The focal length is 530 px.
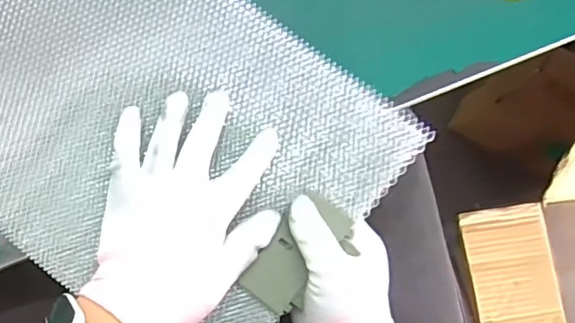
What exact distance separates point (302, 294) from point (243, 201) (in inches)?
3.10

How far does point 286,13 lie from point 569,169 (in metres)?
0.53

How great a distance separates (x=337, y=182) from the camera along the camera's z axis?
1.326 feet

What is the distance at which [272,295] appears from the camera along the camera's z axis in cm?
38.4

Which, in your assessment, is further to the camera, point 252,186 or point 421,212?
point 421,212

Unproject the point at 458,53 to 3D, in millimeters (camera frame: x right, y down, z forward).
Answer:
(122, -80, 445)

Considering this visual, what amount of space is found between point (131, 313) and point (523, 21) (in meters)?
0.36

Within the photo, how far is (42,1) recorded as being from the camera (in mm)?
387

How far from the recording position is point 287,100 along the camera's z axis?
1.342 feet

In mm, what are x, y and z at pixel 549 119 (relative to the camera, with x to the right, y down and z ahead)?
(419, -67, 1019)

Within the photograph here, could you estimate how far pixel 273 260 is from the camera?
15.18 inches

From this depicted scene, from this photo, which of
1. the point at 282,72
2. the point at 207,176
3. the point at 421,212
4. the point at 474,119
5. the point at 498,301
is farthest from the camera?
the point at 474,119

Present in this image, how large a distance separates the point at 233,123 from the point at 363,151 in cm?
9.6

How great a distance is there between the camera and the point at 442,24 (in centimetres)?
44.5

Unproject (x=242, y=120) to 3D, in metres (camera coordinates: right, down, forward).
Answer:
(-0.036, -0.030, 0.397)

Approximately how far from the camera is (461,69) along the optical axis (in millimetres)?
445

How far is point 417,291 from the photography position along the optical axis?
0.56 meters

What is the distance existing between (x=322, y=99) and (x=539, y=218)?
535 millimetres

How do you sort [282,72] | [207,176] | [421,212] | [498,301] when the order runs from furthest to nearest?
[498,301], [421,212], [282,72], [207,176]

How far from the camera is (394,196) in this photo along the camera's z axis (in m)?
0.57

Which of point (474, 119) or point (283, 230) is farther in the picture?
point (474, 119)

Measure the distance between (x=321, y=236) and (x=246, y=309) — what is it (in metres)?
0.08

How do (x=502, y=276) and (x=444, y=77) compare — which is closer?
(x=444, y=77)
